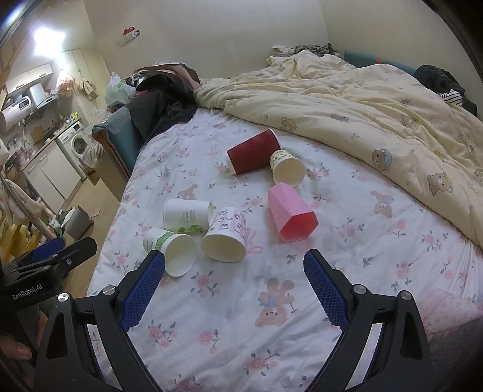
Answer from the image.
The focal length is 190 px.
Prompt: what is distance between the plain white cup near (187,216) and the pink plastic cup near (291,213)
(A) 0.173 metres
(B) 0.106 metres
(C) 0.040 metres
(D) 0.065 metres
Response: A

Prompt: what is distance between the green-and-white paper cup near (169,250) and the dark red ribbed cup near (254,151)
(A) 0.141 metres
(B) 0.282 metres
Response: B

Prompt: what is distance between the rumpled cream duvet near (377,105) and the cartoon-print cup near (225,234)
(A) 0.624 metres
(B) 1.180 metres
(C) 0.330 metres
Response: A

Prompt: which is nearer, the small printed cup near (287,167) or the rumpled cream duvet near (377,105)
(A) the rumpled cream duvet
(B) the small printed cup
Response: B

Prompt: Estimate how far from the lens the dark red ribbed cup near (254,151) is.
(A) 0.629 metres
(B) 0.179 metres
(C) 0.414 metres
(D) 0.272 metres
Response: C

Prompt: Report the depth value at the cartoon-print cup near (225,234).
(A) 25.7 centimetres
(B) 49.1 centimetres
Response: A

